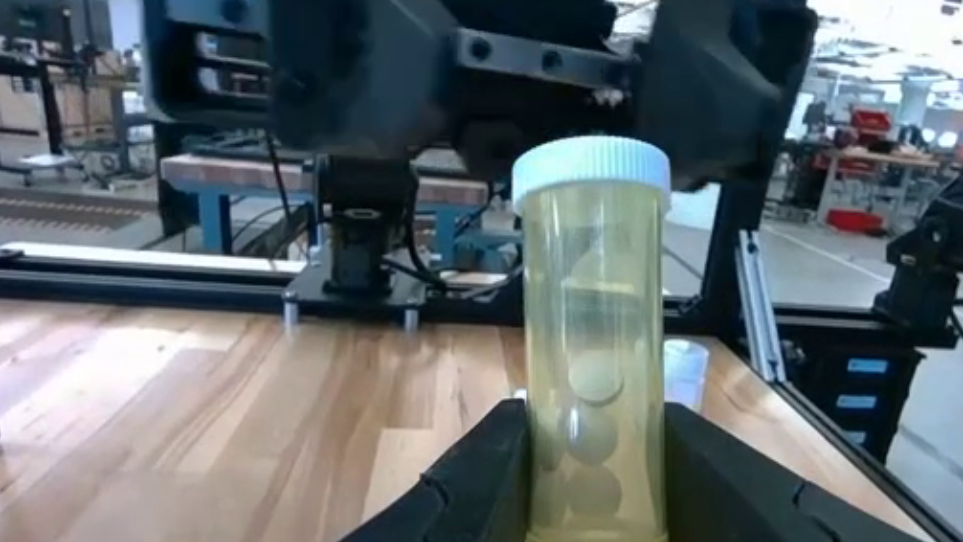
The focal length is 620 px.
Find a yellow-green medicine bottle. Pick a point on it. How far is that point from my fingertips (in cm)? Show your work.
Where the fingertips would meet: at (603, 433), depth ≈ 11.0 cm
Yellow-green medicine bottle: at (592, 339), depth ≈ 9.3 cm
Ahead = object depth - fingertip depth = 9.3 - 11.0 = -1.7 cm
Right of the fingertips ≈ -0.3 cm
Down from the fingertips ≈ -1.7 cm
Straight-line distance = √(ahead² + right² + down²) = √((-1.7)² + (-0.3)² + (-1.7)²) = 2.4 cm
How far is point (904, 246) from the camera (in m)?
0.662
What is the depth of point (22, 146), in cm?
395.9
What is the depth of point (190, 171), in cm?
143.5
